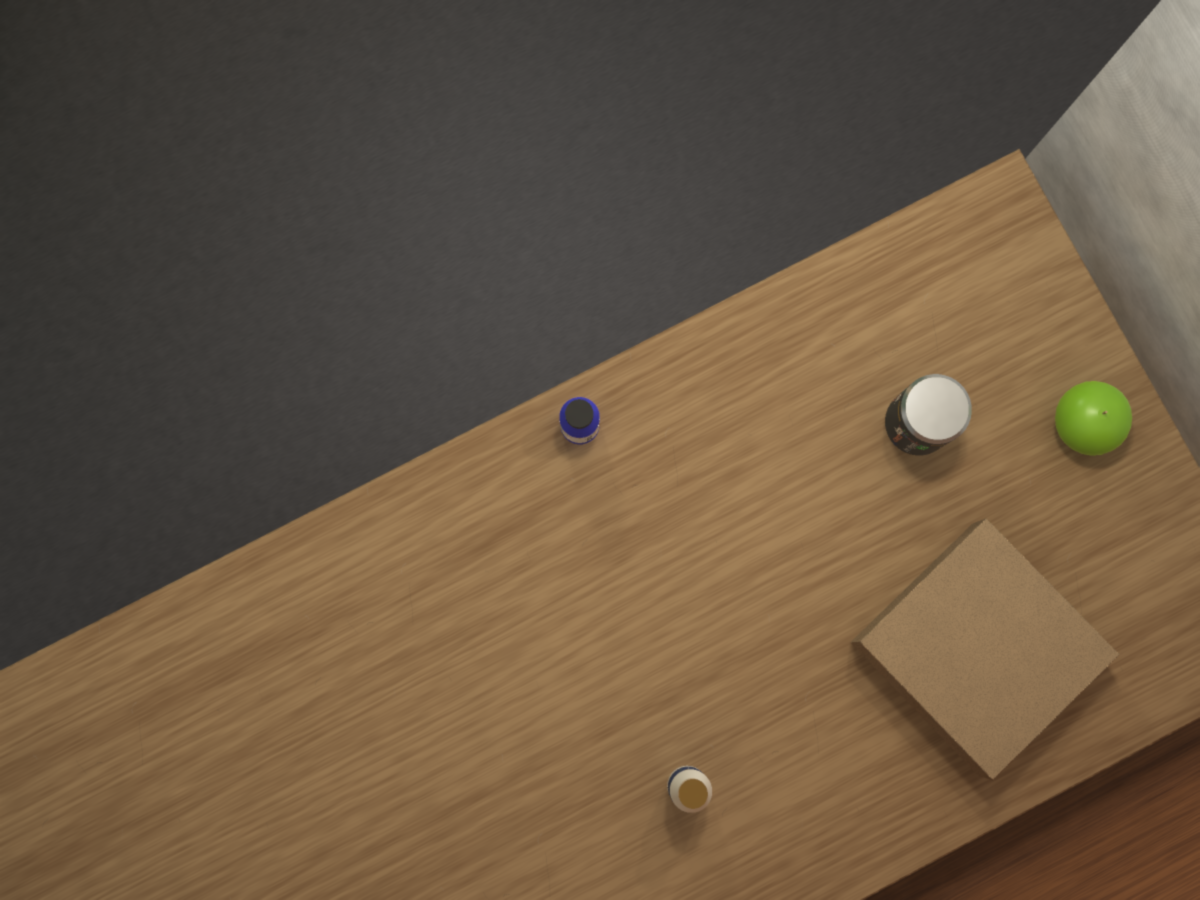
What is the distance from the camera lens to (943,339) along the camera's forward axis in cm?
191.4

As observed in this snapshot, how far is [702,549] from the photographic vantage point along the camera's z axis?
1.88m

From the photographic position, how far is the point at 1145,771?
1.96 metres

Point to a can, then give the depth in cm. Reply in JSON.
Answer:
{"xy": [928, 415], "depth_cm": 179.2}

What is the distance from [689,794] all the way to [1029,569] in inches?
17.02

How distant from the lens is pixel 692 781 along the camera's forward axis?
1.75 m

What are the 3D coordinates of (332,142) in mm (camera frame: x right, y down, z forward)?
(-430, -495, 2762)

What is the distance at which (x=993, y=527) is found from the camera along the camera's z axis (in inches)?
71.65

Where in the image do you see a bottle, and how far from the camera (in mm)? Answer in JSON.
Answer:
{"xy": [579, 420], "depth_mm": 1809}

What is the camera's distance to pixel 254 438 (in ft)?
8.87

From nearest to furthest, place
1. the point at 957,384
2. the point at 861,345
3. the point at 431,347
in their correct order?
the point at 957,384, the point at 861,345, the point at 431,347

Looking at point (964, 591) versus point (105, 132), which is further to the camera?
point (105, 132)

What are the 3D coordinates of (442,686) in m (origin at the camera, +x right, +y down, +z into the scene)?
(-0.171, 0.257, 1.865)

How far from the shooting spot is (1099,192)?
1.95m

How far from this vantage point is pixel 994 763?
1.79 meters

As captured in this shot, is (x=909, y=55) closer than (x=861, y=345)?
No

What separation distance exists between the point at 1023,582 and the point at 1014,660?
83mm

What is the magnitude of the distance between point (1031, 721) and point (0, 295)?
176.8 centimetres

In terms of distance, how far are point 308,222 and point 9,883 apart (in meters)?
1.24
